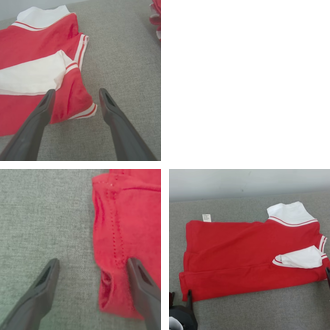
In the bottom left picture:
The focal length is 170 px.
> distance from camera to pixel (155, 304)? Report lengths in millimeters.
Around 71 millimeters.
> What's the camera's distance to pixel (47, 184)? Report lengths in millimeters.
133 millimeters, roughly.
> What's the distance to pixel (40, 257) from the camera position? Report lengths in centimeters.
10.9 centimeters from the camera.
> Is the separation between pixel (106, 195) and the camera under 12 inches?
yes
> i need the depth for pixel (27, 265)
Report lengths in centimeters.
It's 10.7 centimeters away.
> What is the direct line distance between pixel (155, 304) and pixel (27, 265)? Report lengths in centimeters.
About 7.6 centimeters apart.
